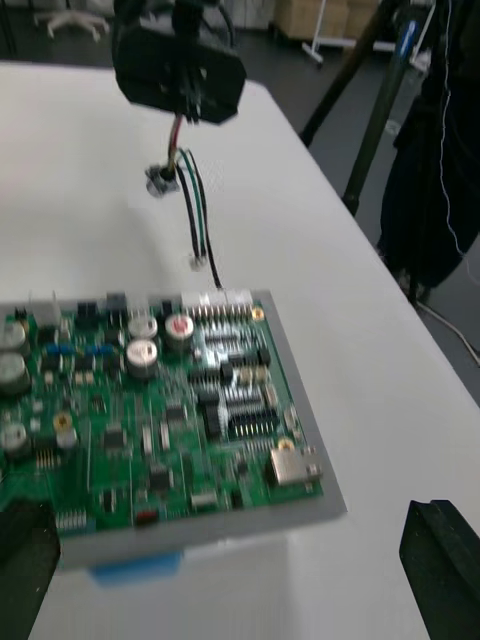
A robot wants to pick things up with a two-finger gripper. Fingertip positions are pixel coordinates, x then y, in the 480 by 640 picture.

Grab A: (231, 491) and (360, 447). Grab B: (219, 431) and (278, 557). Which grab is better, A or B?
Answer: A

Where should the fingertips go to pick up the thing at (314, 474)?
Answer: [[291, 433], [311, 508]]

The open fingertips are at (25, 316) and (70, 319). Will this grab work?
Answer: Yes

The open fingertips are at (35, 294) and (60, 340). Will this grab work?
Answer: Yes

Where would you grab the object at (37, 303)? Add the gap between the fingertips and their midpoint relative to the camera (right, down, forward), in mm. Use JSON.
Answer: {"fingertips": [[24, 296], [78, 334]], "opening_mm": 50, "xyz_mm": [-117, -4, 249]}

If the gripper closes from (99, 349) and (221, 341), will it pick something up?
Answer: Yes

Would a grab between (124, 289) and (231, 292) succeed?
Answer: No

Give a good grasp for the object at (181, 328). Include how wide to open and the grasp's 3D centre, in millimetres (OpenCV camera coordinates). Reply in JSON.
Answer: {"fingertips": [[96, 350], [223, 325]], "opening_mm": 82, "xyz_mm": [-46, 10, 252]}

